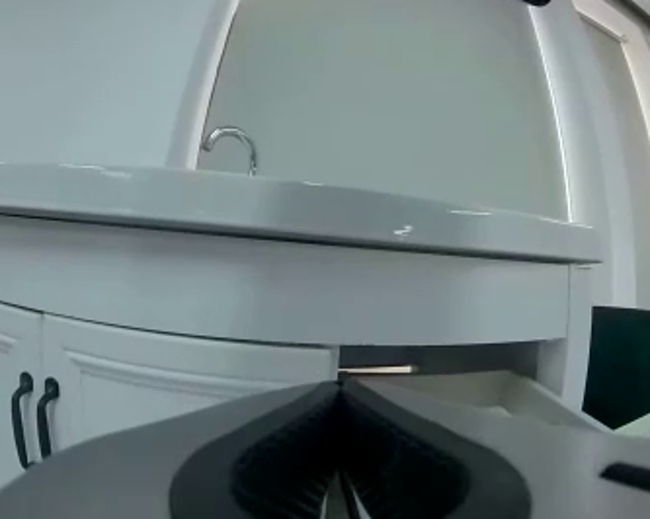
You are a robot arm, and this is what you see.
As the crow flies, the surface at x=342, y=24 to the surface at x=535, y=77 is 987 mm.
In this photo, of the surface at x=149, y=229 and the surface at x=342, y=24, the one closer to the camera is the surface at x=149, y=229.
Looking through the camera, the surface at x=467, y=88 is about 1037 mm away.
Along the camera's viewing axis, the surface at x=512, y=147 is 1044 mm out.
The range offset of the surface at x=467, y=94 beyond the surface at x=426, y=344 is 763 mm.
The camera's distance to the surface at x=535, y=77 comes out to 1099 mm.
